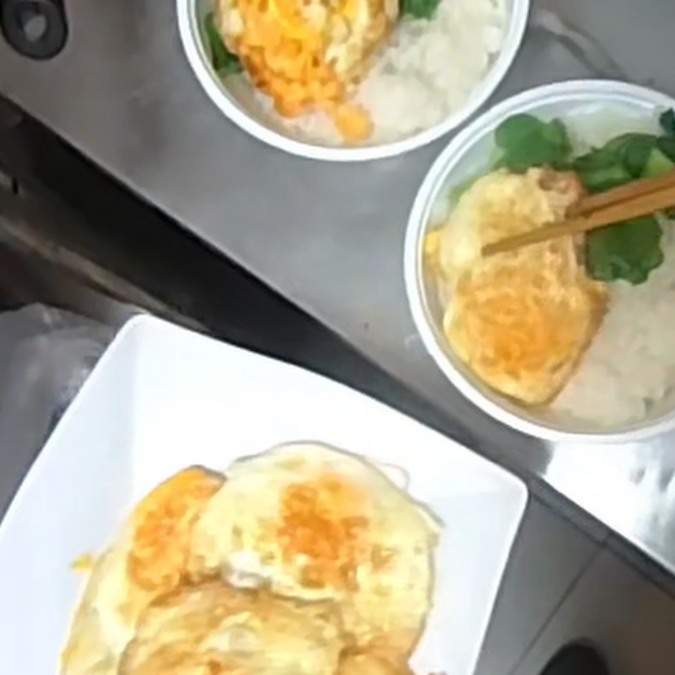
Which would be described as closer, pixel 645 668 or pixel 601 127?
pixel 601 127

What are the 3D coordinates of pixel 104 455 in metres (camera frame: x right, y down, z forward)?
(-0.099, 0.051, 0.510)

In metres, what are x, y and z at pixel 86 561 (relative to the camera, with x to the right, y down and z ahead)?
(-0.105, 0.094, 0.505)

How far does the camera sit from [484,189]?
0.503 m

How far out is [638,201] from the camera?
0.467 metres

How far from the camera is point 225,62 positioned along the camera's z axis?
57.2cm

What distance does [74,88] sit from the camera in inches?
25.45

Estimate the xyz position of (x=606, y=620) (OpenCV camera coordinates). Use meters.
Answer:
(0.316, 0.332, 1.342)

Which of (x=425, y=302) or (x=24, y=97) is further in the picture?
(x=24, y=97)

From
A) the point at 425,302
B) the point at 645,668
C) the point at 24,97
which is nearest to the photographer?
the point at 425,302

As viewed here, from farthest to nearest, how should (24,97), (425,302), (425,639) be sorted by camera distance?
(24,97) > (425,302) > (425,639)

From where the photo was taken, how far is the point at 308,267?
24.75 inches

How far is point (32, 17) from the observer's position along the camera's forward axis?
0.551m

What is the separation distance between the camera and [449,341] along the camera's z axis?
1.748 feet

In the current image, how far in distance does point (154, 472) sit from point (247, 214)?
17.9 cm

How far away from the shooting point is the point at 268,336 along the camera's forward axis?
92.6cm

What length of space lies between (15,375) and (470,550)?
0.244 metres

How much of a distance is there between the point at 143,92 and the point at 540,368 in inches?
11.38

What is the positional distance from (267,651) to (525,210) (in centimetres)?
21.5

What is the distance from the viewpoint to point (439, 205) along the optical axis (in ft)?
1.761

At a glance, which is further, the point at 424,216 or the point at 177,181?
the point at 177,181

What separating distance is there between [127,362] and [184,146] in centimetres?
17.6

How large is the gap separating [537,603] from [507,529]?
0.904 metres
